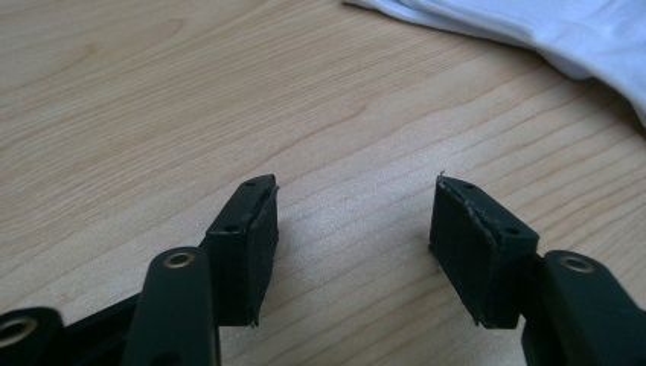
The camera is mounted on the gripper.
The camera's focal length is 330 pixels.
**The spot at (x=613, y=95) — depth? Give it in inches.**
5.5 inches

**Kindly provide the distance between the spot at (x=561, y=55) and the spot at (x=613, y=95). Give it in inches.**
1.1 inches

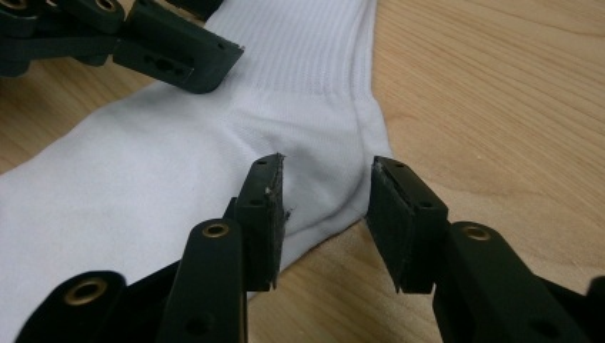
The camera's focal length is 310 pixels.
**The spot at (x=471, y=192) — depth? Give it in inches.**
4.5 inches

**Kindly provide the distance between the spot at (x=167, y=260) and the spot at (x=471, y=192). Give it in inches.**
4.3 inches

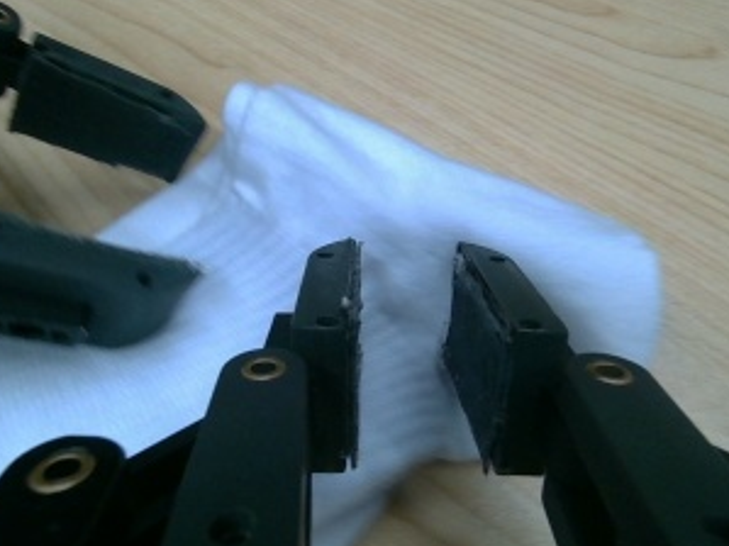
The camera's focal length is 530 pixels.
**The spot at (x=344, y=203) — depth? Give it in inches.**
3.9 inches

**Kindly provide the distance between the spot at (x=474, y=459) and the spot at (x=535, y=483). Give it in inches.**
0.6 inches

